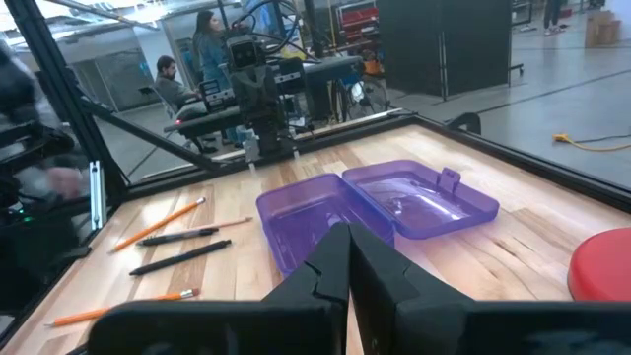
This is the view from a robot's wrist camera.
what in-plane offset gets the end effector aligned with the orange pencil seen at (71, 319) in the wrist cam view
Answer in a sentence.
Answer:
The horizontal and vertical correction to target the orange pencil seen at (71, 319) is 0.309 metres to the left and 0.240 metres down.
Euclidean distance, fingertips → the pen seen at (218, 246)? Answer in a sentence.
Answer:
The distance separating the pen seen at (218, 246) from the fingertips is 0.398 metres.
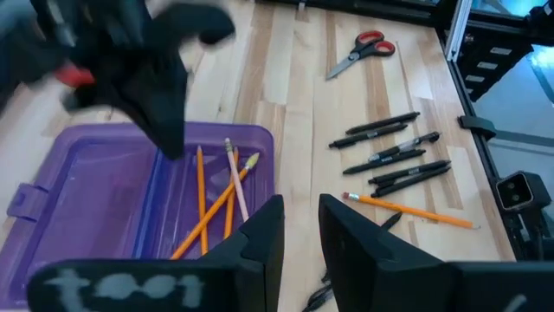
Euclidean distance, fingertips → the black pen seen at (414, 152)? Answer in a sentence.
Answer:
The distance separating the black pen seen at (414, 152) from the fingertips is 0.375 metres.
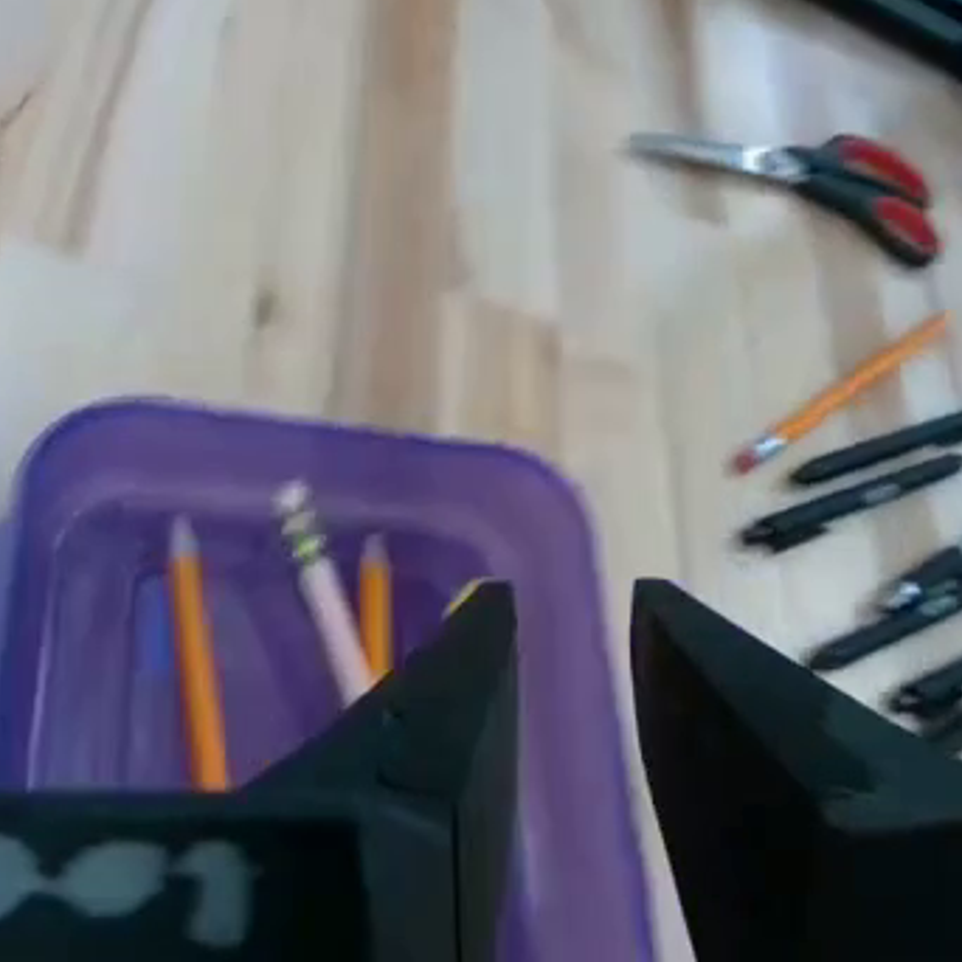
Euclidean distance, fingertips → the orange pencil seen at (929, 330)? Answer in a sentence.
Answer:
The distance separating the orange pencil seen at (929, 330) from the fingertips is 0.390 metres.
